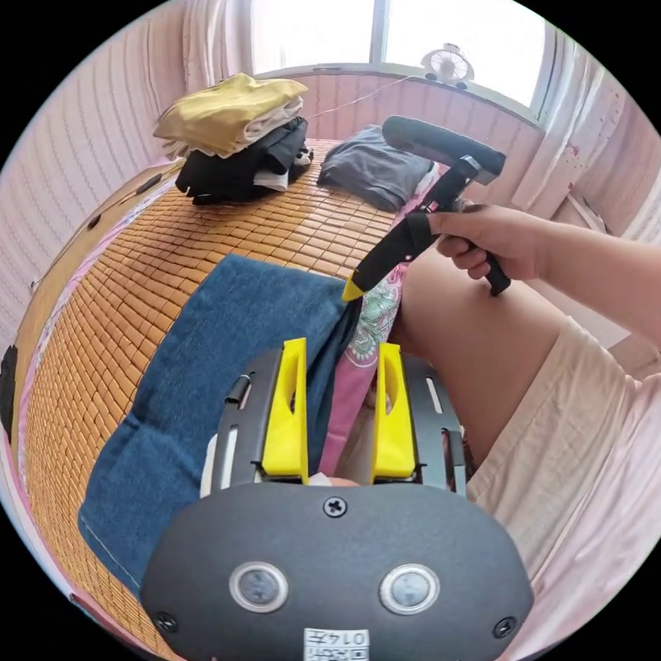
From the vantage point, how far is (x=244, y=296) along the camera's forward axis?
253mm

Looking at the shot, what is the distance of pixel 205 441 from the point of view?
17.3 centimetres

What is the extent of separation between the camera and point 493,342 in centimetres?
16.1

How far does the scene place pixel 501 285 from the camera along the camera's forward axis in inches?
6.20

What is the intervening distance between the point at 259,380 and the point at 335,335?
5.66 inches

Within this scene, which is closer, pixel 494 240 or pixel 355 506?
pixel 355 506

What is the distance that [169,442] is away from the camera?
0.558 ft

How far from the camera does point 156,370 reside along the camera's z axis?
0.209 meters

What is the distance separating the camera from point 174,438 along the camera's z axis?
0.566 feet

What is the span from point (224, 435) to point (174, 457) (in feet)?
0.596

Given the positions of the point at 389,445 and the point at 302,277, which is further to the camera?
the point at 302,277

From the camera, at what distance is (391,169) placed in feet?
1.231

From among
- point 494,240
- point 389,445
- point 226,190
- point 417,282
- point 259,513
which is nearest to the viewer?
point 259,513

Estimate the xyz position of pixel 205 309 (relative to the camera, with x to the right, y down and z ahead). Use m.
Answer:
(-0.160, -0.027, 0.246)

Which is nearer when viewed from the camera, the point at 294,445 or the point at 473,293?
the point at 294,445

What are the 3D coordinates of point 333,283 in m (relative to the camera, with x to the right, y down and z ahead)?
(0.004, -0.055, 0.250)

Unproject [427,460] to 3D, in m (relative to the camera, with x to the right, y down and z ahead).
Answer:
(0.032, 0.043, 0.057)

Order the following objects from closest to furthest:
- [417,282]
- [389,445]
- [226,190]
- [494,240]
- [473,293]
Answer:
[389,445]
[494,240]
[473,293]
[417,282]
[226,190]

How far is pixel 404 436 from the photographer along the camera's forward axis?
6.6 centimetres

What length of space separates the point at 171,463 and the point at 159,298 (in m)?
0.245

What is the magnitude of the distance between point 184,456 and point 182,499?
4.8cm

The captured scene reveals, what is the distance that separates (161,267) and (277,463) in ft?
1.377

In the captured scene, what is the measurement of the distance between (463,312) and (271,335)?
204 millimetres
